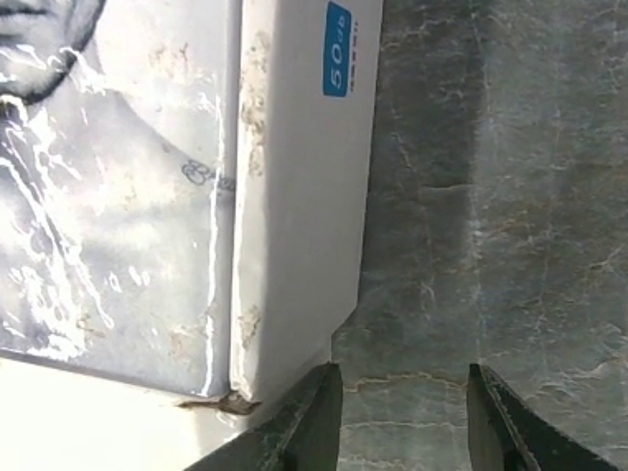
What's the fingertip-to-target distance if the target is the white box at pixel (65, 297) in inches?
2.9 in
